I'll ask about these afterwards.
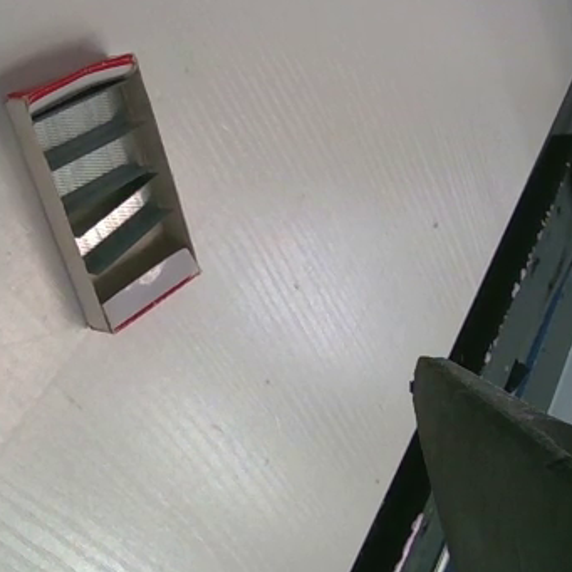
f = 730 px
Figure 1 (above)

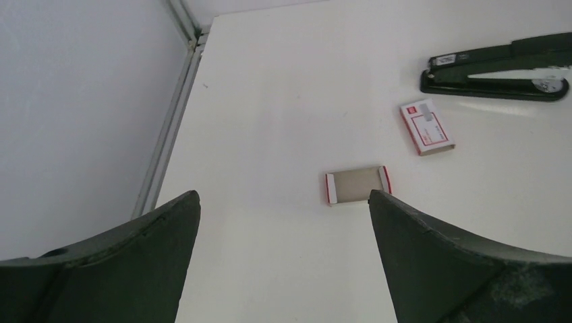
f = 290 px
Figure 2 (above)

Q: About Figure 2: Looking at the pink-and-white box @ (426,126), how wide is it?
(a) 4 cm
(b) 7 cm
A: a
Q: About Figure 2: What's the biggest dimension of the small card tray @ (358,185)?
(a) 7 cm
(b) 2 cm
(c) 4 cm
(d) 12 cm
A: a
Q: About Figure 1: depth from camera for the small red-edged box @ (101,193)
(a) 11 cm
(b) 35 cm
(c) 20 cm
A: c
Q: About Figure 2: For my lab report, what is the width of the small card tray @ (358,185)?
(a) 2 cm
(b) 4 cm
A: b
